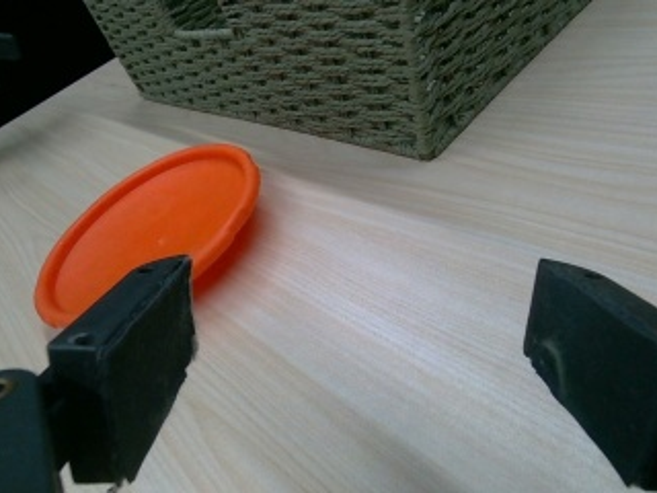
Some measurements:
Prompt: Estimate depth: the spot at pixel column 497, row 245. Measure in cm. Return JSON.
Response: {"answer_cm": 20.2}

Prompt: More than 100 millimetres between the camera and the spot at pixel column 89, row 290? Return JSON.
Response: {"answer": true}

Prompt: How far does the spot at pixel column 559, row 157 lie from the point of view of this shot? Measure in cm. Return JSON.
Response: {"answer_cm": 22.9}

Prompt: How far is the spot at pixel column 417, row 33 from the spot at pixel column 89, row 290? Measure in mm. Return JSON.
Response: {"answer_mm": 224}

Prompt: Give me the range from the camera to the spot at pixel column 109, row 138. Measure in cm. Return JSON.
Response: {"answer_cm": 44.2}

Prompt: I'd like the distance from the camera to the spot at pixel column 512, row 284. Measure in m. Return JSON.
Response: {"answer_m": 0.185}

